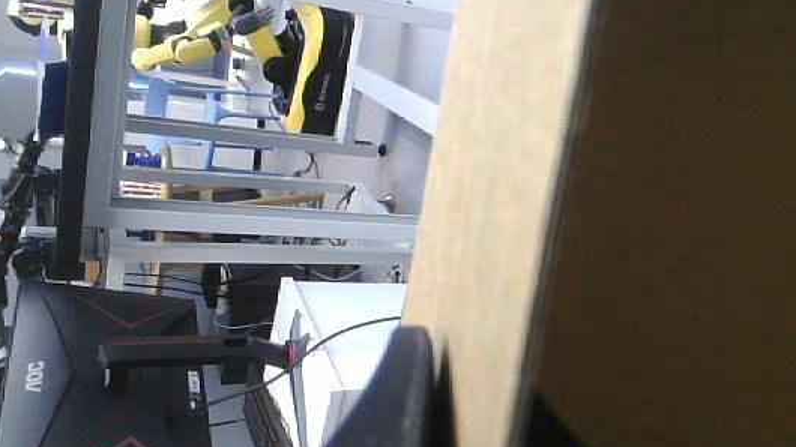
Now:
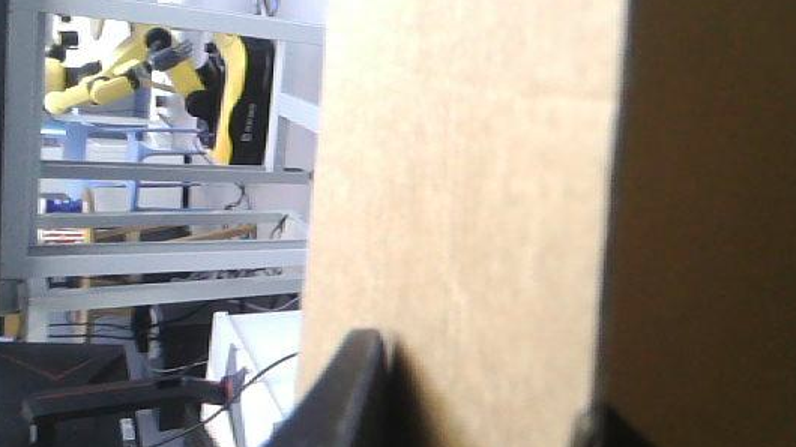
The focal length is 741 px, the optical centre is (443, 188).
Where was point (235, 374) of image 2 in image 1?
[298, 339]
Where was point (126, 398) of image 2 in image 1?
[195, 352]
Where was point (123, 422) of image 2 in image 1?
[190, 374]
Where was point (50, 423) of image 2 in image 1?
[123, 369]
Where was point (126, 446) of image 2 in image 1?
[192, 397]
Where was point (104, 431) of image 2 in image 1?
[172, 381]
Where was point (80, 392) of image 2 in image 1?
[152, 342]
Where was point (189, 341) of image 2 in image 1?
[256, 301]
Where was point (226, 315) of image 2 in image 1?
[292, 281]
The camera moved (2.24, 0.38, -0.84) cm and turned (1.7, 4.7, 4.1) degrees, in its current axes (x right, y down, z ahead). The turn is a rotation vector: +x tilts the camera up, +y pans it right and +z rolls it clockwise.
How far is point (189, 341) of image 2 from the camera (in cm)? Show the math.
In image 1: (256, 301)
Lens distortion: small
With the camera's turn undone = (256, 301) rotated by (-1.7, -4.7, -4.1) degrees = (198, 342)
Disparity in x = 198 − 189 = 9 px, too small to triangulate
Depth ≈ 271.3 cm
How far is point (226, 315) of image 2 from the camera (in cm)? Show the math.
In image 1: (292, 281)
Lens distortion: small
With the camera's turn undone = (292, 281) rotated by (-1.7, -4.7, -4.1) degrees = (235, 319)
Disparity in x = 235 − 226 = 9 px, too small to triangulate
Depth ≈ 208.1 cm
